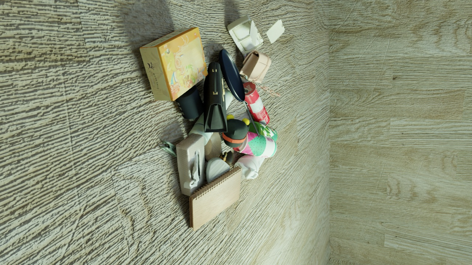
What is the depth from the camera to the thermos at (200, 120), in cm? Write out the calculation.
Edges: (228, 90), (200, 134)
True size across the line of sight ~ 17.8 cm
Size in the image = sqrt((228 - 200)**2 + (134 - 90)**2) = 52 px
Focal length ~ 340 px
Distance from the camera = focal length * true size / size in the image = 340 * 17.8 / 52 = 116.4 cm
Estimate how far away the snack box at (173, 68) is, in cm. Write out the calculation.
Edges: (167, 34), (185, 92)
True size across the line of sight ~ 16.6 cm
Size in the image = sqrt((185 - 167)**2 + (92 - 34)**2) = 61 px
Distance from the camera = focal length * true size / size in the image = 340 * 16.6 / 61 = 92.5 cm
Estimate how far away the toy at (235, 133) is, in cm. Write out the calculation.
Edges: (245, 118), (237, 151)
True size across the line of sight ~ 12.8 cm
Size in the image = sqrt((245 - 237)**2 + (151 - 118)**2) = 34 px
Distance from the camera = focal length * true size / size in the image = 340 * 12.8 / 34 = 128.0 cm
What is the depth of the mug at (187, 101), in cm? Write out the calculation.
Edges: (185, 92), (197, 117)
True size across the line of sight ~ 8.4 cm
Size in the image = sqrt((197 - 185)**2 + (117 - 92)**2) = 28 px
Distance from the camera = focal length * true size / size in the image = 340 * 8.4 / 28 = 102.0 cm
